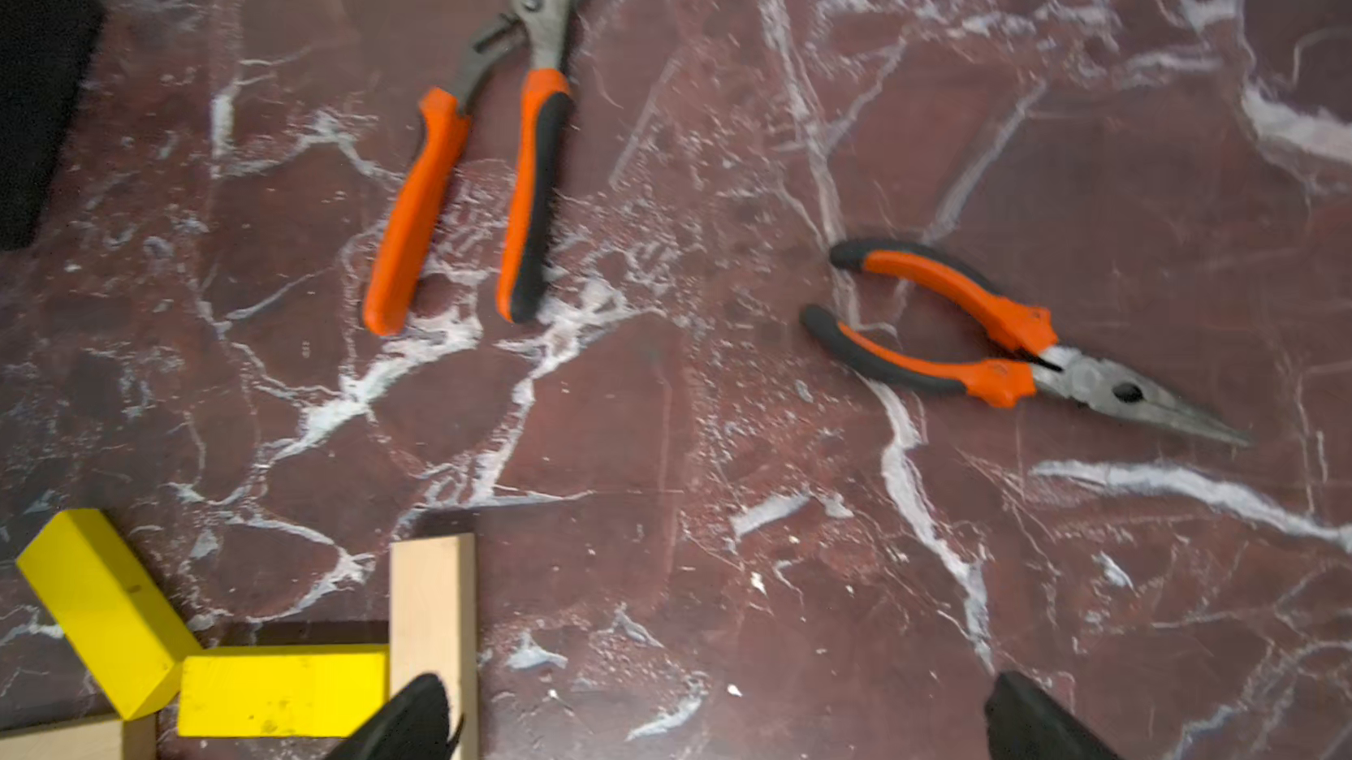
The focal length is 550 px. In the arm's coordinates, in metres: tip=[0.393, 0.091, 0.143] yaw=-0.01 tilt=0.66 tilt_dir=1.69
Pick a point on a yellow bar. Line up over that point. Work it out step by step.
Yellow bar: pixel (118, 621)
Where the gripper would land: (748, 585)
Gap right in the picture ≈ -0.273 m
Gap up in the picture ≈ -0.019 m
Picture right, in the arm's axes = (cos(yaw), sin(yaw)) = (cos(-0.01), sin(-0.01)) = (1.000, -0.010)
Picture up, in the arm's axes = (-sin(yaw), cos(yaw)) = (0.010, 1.000)
Move = gap right · picture right + gap up · picture up = -0.273 · (1.000, -0.010) + (-0.019) · (0.010, 1.000) = (-0.273, -0.016) m
New position = tip + move = (0.393, 0.091) + (-0.273, -0.016) = (0.120, 0.075) m
Length of the move = √((-0.273)² + (-0.016)²) = 0.273 m
Lined up before moving (within 0.02 m)? 0.273 ≥ 0.02, so no
